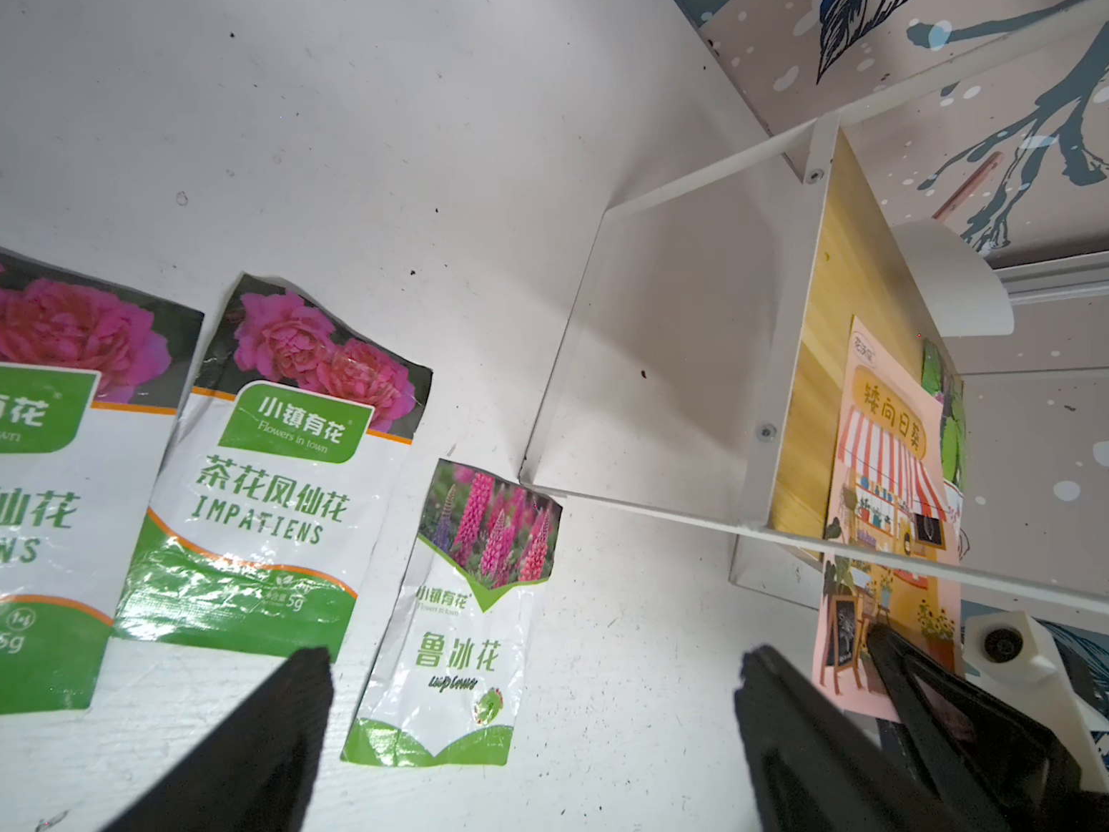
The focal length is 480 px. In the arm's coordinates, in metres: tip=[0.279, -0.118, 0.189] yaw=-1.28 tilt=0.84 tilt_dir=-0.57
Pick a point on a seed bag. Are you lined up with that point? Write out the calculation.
Seed bag: at (445, 684)
Where the gripper would land if lowered vertically: (298, 521)
Offset right in the picture ~ 0.079 m
Offset up in the picture ~ -0.097 m
Picture right, in the arm's axes = (cos(yaw), sin(yaw)) = (cos(-1.28), sin(-1.28)) = (0.287, -0.958)
Picture up, in the arm's axes = (-sin(yaw), cos(yaw)) = (0.958, 0.287)
Move = offset right * picture right + offset up * picture up = 0.079 * (0.287, -0.958) + (-0.097) * (0.958, 0.287) = (-0.070, -0.104) m
Goal = tip + move = (0.279, -0.118) + (-0.070, -0.104) = (0.209, -0.222) m
Distance to move = sqrt((-0.070)**2 + (-0.104)**2) = 0.125 m
Lined up (within 0.02 m)? 0.125 >= 0.02, so no
